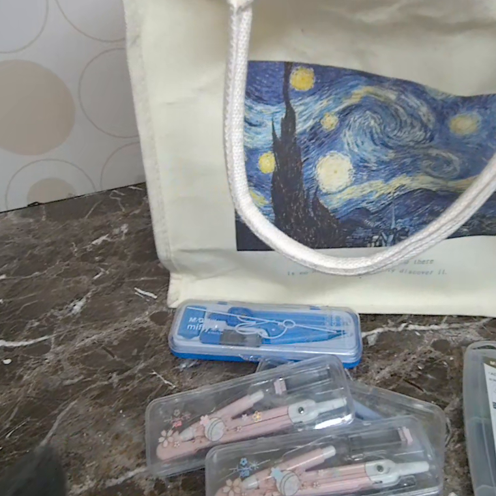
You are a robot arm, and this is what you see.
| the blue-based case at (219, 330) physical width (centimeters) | 4.4 |
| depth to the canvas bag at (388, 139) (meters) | 0.325 |
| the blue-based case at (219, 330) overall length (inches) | 6.1 |
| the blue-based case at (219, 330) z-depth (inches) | 14.2 |
